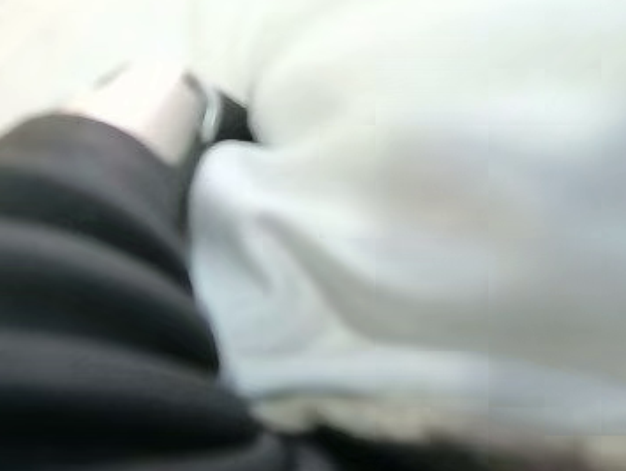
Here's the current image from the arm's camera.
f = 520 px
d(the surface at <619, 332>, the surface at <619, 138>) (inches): 1.2
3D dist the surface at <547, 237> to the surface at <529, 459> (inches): 1.1
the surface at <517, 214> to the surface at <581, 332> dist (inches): 0.7
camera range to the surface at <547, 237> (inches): 2.9
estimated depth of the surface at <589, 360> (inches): 2.7
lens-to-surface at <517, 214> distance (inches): 3.0
